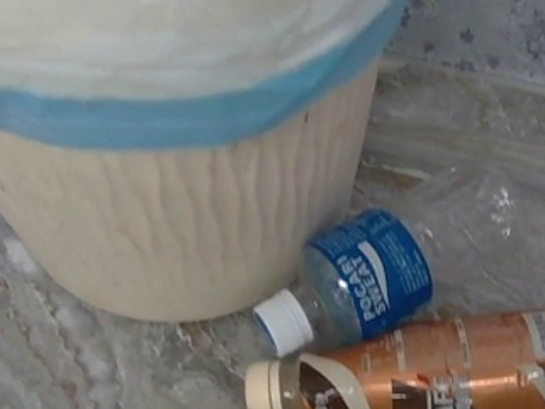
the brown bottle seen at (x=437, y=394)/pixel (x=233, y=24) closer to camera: Pixel (x=233, y=24).
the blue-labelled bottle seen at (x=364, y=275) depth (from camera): 33.6 cm.
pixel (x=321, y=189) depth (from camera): 33.7 cm.
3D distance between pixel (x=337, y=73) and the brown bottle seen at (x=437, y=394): 16.6 cm.
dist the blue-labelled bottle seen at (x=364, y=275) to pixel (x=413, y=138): 16.8 cm.
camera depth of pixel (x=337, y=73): 23.0 cm.
